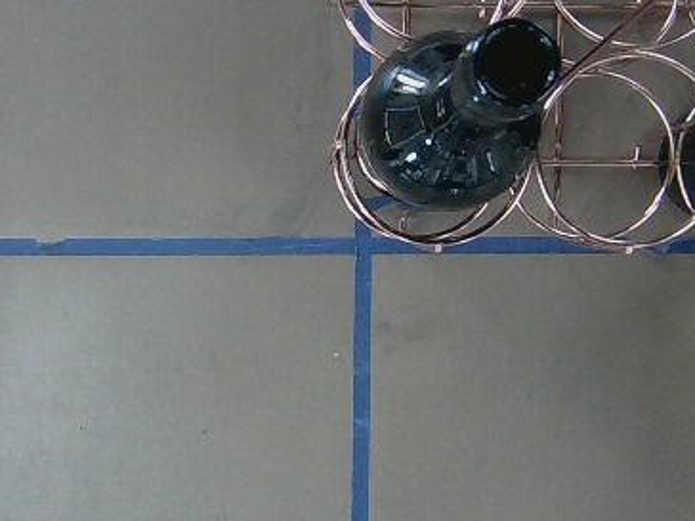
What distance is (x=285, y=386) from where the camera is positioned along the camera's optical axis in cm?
51.4

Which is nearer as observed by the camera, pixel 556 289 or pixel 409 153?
pixel 409 153

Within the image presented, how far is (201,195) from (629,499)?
307 mm

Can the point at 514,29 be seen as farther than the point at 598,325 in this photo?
No

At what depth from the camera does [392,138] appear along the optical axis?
34.3 cm

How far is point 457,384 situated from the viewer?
519 mm

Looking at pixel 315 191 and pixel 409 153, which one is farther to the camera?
pixel 315 191

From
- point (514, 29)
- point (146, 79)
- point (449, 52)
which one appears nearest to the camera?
point (514, 29)

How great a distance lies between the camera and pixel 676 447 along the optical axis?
52.9 centimetres

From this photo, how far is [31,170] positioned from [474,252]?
10.22 inches

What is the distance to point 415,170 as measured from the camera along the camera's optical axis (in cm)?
34.3

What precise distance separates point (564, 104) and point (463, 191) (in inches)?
7.62

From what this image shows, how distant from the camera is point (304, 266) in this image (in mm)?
510

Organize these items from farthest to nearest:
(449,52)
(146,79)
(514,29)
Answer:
(146,79) > (449,52) > (514,29)

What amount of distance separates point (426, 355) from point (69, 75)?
26.1 cm

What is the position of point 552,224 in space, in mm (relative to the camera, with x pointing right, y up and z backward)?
(117, 21, -514)

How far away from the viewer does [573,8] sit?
1.668 ft

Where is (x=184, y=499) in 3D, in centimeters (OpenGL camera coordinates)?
(-9.7, -14.1, -51.6)

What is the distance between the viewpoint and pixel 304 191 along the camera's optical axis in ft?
1.665

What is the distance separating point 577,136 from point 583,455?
18.5cm

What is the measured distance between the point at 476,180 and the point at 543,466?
0.247 m

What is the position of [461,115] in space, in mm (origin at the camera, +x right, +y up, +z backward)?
(37, 48, -295)

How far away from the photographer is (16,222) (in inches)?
19.67
